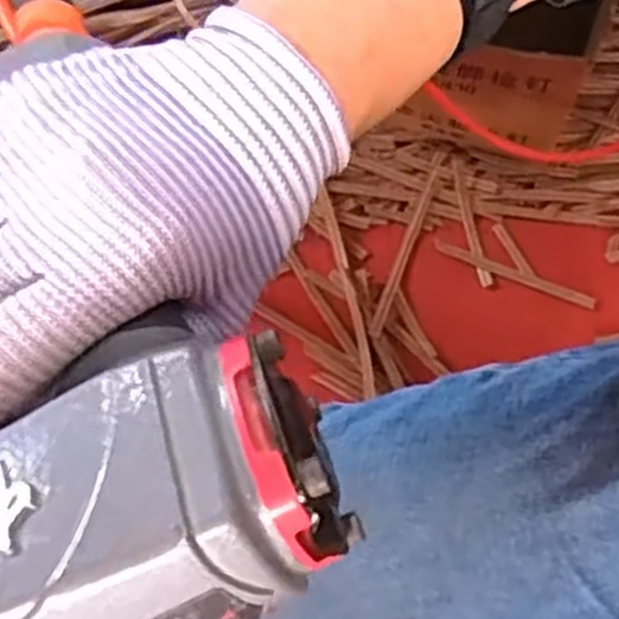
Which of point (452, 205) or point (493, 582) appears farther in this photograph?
point (452, 205)

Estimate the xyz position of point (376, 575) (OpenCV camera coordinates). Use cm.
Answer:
(3.0, 11.0, 36.9)

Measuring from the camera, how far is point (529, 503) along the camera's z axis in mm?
372

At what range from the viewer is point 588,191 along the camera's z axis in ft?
3.056

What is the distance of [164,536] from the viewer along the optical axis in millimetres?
181

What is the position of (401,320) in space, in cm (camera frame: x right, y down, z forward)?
(10.0, 1.0, 91.1)

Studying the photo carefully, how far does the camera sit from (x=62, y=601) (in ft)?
0.608

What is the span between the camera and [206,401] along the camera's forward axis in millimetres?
200

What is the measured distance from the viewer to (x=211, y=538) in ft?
0.599

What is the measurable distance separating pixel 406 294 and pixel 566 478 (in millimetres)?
553

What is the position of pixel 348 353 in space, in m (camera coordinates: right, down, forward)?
(0.043, 0.044, 0.907)

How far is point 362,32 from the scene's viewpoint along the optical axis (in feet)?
0.860

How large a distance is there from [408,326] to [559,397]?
0.512 metres

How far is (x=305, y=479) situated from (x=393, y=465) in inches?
7.88

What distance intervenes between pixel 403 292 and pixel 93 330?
0.712 metres

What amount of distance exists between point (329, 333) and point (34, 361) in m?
0.702

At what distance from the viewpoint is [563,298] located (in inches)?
35.39

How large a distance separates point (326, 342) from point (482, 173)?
0.254m

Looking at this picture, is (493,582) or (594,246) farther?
(594,246)

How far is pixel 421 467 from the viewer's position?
38.1 centimetres
